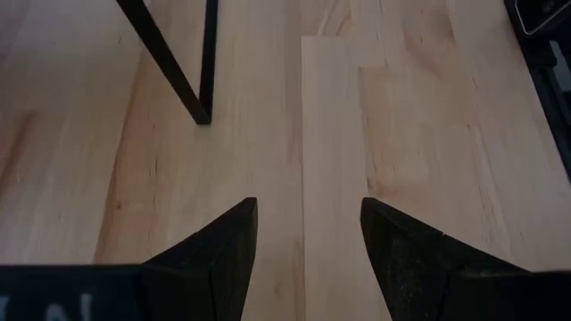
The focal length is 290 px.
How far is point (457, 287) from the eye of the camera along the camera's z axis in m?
0.056

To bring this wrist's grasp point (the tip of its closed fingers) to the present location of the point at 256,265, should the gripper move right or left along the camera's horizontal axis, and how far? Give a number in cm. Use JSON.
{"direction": "left", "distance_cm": 3.0}

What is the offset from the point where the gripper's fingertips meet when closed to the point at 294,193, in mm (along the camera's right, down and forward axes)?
(-5, 2, 95)

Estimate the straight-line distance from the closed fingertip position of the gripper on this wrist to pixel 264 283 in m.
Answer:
0.095

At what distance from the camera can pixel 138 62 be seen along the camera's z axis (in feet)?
0.798

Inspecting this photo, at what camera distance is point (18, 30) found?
0.252 m

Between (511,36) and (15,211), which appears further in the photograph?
(511,36)

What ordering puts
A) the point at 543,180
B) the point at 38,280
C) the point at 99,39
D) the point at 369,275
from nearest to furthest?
the point at 38,280
the point at 369,275
the point at 543,180
the point at 99,39

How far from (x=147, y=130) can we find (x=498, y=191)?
0.871 ft

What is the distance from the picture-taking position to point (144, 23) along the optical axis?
0.130m

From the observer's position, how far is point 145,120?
0.223 metres

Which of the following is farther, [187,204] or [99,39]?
[99,39]

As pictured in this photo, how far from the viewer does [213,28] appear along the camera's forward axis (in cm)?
25.7

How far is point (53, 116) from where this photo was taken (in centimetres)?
22.3

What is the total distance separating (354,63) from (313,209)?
0.132m

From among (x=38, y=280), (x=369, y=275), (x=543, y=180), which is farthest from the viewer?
(x=543, y=180)

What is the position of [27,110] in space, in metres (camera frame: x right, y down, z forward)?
(-0.204, -0.042, 0.224)

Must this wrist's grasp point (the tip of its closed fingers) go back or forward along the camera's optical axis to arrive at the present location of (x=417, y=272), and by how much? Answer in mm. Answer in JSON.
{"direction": "back", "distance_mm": 40}

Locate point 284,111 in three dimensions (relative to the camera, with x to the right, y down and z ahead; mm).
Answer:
(-3, -41, 229)

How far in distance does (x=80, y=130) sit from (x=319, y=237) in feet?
0.645

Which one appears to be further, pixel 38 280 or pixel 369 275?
pixel 369 275

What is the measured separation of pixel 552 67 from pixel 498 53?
0.042 meters

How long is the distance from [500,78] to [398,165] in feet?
0.430

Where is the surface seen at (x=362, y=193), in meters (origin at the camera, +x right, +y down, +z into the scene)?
(0.053, 0.022, 0.205)

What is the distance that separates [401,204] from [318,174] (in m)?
0.062

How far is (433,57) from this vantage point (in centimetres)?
25.2

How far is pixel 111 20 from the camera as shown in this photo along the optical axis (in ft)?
0.852
